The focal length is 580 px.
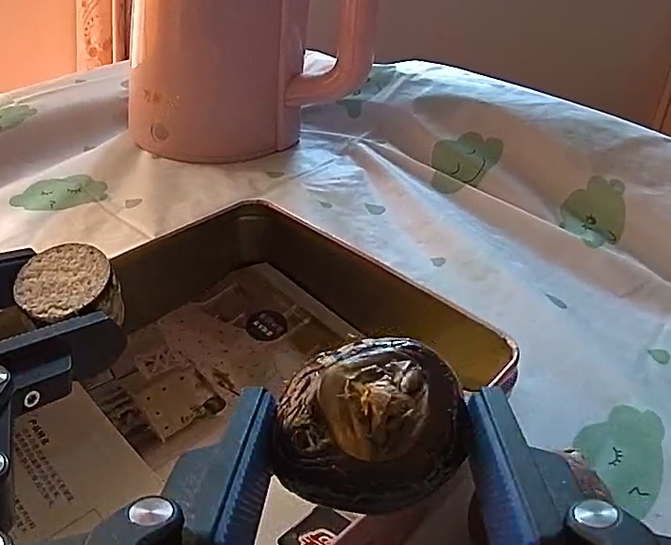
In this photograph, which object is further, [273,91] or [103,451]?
[273,91]

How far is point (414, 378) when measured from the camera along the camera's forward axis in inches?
4.33

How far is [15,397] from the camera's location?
0.123m

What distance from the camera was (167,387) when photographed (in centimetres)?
23.3

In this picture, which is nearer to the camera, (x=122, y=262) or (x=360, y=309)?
(x=122, y=262)

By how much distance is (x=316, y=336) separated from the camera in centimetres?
26.3

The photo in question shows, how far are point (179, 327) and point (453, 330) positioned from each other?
4.94 inches

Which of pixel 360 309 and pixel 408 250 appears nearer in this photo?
pixel 360 309

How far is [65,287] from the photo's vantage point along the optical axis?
0.521ft

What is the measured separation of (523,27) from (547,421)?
1.521 m

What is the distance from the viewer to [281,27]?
37.1 centimetres

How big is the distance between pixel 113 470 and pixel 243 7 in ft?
0.965

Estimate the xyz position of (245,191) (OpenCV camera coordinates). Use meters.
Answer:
(-0.059, -0.053, 0.371)

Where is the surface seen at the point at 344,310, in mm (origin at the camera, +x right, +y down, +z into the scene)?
(4, 18, 267)

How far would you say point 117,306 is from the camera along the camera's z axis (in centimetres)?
16.4

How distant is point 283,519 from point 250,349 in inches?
3.43

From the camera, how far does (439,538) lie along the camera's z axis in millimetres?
185

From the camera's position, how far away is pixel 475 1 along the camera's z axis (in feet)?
4.398

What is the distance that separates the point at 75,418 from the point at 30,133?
0.277 metres

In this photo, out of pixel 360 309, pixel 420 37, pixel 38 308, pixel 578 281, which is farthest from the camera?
pixel 420 37

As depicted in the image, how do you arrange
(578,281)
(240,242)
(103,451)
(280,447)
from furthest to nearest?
(578,281) > (240,242) > (103,451) > (280,447)

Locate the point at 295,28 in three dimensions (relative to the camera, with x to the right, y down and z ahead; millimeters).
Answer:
(-30, -171, 380)

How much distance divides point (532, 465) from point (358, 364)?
0.132 feet
